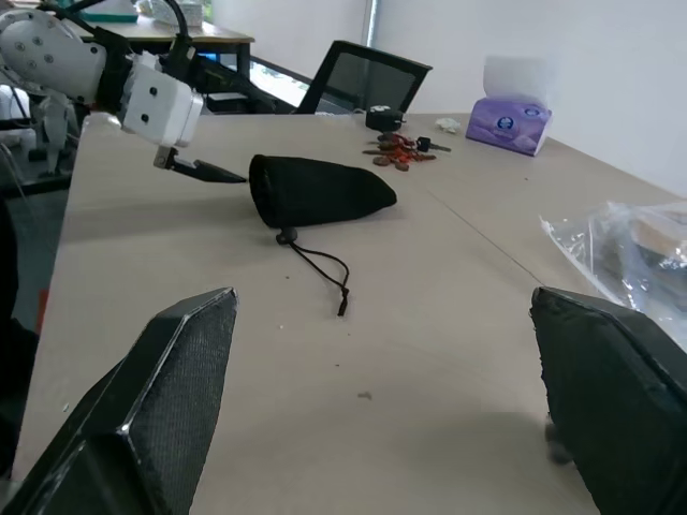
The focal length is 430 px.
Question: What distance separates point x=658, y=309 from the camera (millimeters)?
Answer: 328 mm

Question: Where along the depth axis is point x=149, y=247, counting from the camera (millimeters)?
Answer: 367 mm

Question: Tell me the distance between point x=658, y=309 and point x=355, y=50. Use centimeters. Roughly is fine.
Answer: 95 cm

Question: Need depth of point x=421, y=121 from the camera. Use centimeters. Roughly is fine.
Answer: 78 cm

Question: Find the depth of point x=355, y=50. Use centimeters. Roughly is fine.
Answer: 106 cm

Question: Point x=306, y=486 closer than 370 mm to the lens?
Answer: yes

